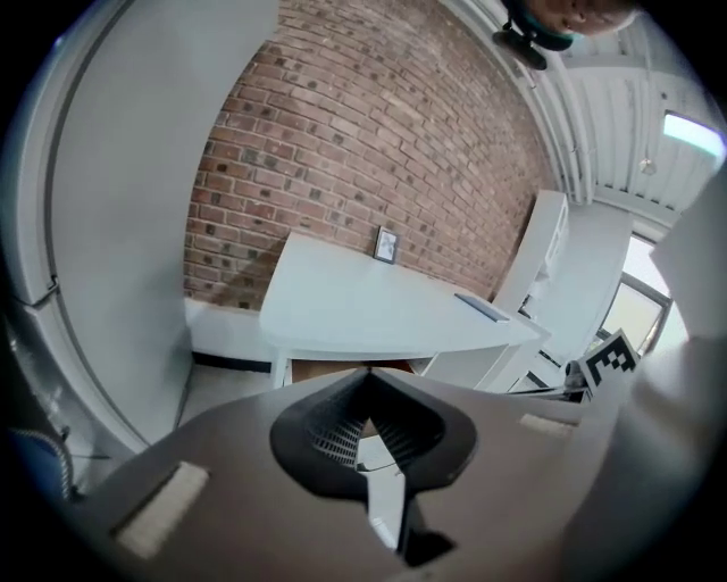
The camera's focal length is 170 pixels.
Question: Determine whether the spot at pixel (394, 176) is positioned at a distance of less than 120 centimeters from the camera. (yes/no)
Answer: Yes.

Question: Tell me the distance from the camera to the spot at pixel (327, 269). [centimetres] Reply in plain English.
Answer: About 34.0 centimeters from the camera.

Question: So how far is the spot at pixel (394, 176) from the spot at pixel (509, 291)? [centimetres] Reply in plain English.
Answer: It's about 136.8 centimeters.

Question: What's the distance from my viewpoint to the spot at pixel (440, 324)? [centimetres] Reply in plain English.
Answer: The depth is 29.0 centimeters.

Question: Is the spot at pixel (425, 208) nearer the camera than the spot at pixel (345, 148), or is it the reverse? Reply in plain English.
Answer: That's the spot at pixel (345, 148).

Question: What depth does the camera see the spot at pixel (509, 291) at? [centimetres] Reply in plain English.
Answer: Estimated at 124.9 centimeters.

